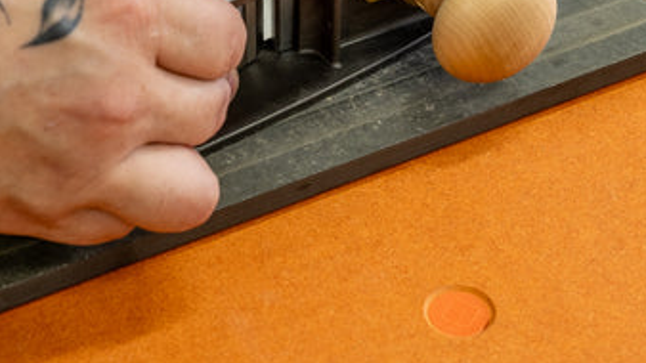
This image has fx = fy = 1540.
**Distance of the orange dot at (459, 312) from camera < 0.3 metres? Answer in JSON.**
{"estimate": false}

**Estimate depth: the spot at pixel (362, 132). Answer in metres. Answer in JSON.**
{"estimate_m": 0.601}

**What's the camera depth reading for the spot at pixel (262, 31)? Answer in metres. Answer in JSON.**
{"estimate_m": 0.620}

**dist the orange dot at (459, 312) to the spot at pixel (524, 178)? Answer in metres. Answer in JSON.**
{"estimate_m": 0.067}

